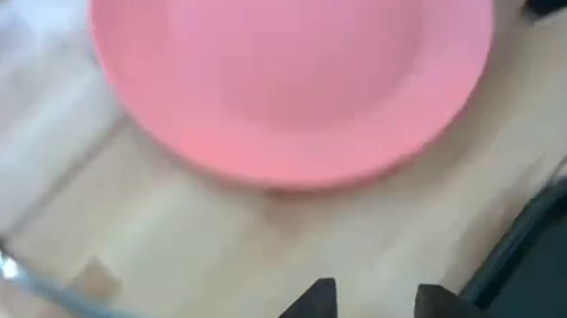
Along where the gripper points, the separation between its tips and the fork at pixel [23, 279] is 137 mm.
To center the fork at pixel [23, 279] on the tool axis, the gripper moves 191 mm left and 65 mm down.
